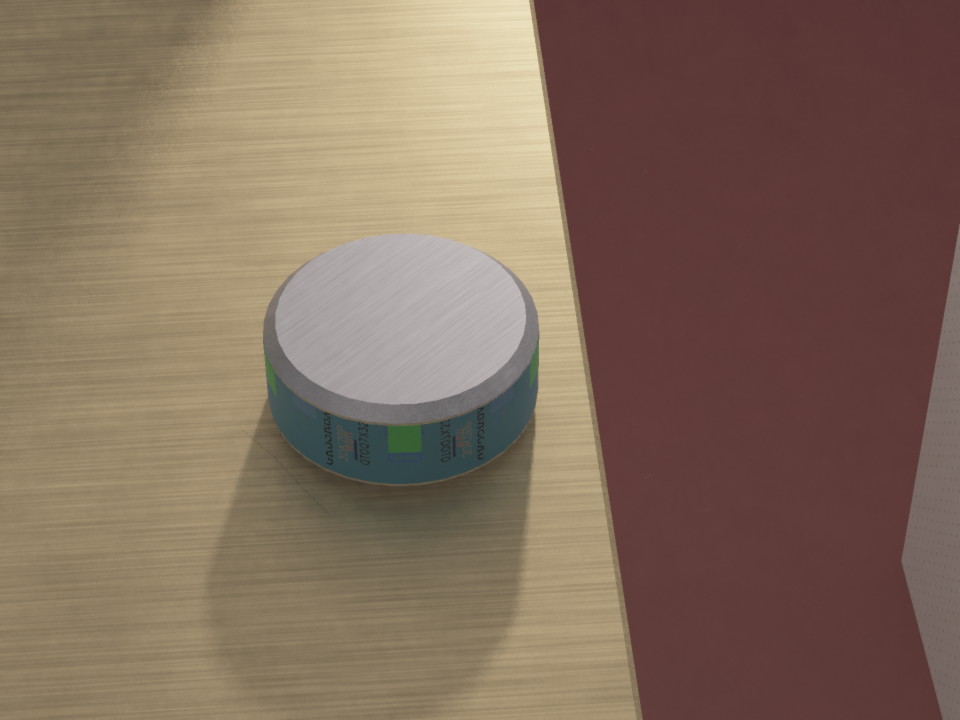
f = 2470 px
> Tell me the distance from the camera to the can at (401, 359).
That's 74.4 cm.
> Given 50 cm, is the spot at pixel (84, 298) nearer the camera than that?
No
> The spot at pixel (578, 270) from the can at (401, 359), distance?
roughly 132.0 cm
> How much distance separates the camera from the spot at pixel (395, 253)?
Roughly 77.9 cm.
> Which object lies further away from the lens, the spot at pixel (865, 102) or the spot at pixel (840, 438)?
The spot at pixel (865, 102) is more distant.
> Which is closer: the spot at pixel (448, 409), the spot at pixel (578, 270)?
The spot at pixel (448, 409).
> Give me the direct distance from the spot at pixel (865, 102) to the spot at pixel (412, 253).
Looks like 150.0 cm.
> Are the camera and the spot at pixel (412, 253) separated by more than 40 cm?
Yes
